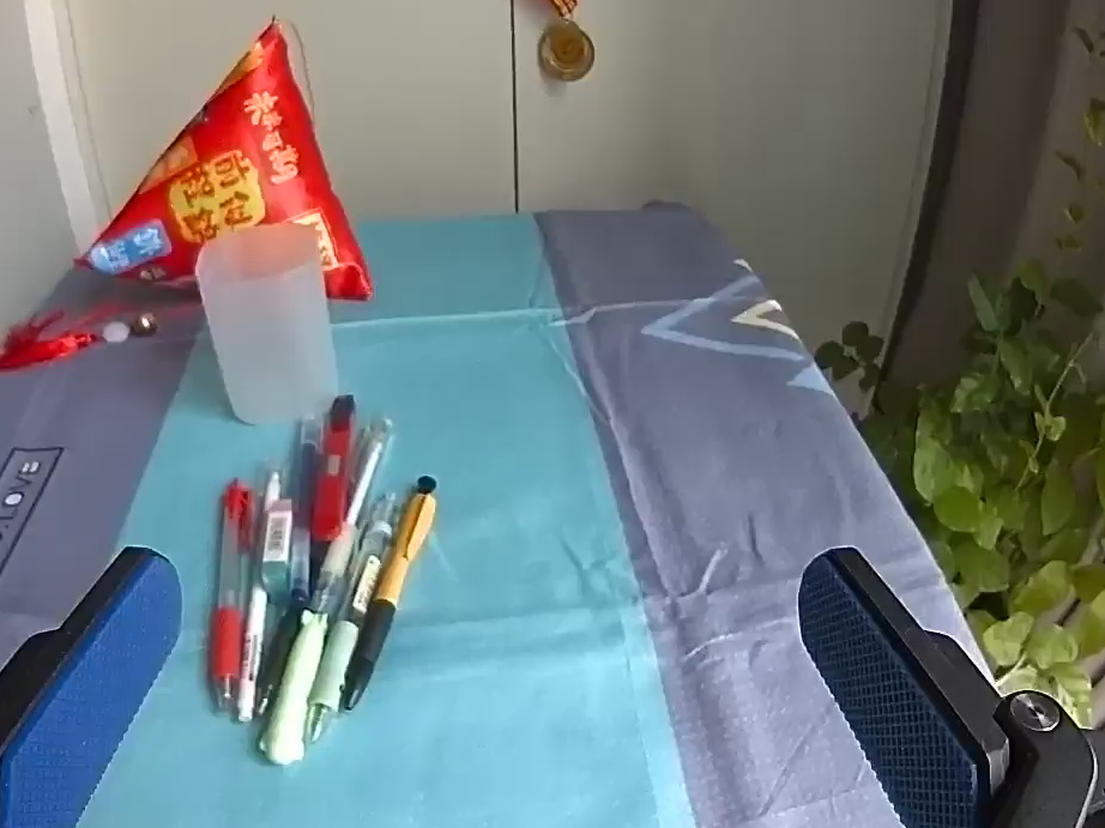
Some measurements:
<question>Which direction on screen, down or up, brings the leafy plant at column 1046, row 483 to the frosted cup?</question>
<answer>Up</answer>
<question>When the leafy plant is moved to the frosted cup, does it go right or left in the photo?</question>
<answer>Left</answer>
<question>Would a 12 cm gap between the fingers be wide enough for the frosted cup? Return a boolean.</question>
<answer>True</answer>
